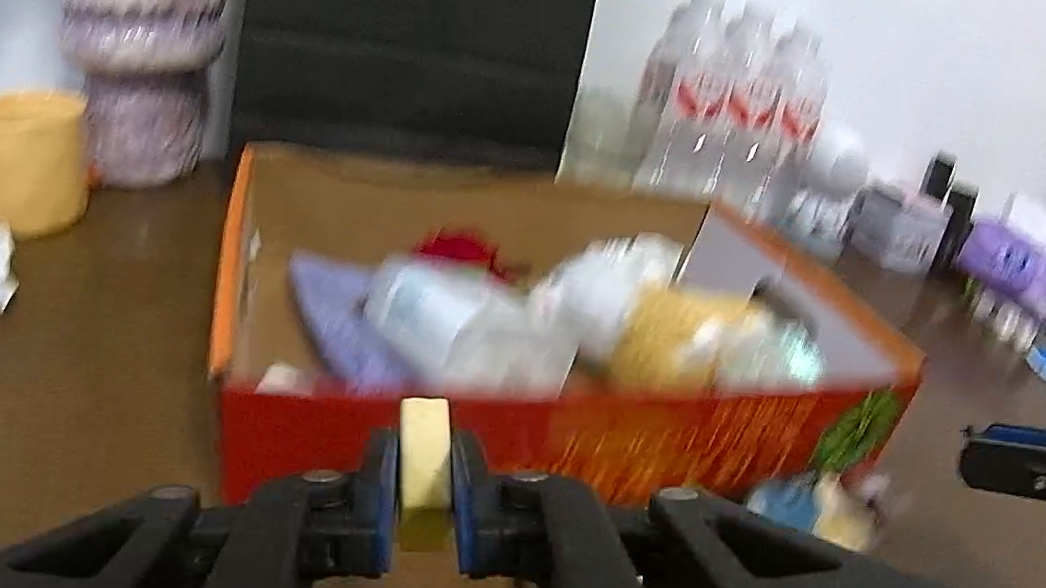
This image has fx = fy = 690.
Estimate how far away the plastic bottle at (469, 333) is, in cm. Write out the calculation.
Actual size ≈ 9.9 cm
Edge pixels: (364, 311), (572, 356)
Size in the image = √((572 - 364)² + (356 - 311)²) = 213 px
Distance = focal length · actual size / size in the image = 690 · 9.9 / 213 = 32.1 cm
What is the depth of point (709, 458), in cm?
26.2
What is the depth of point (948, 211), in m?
0.669
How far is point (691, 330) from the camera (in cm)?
31.5
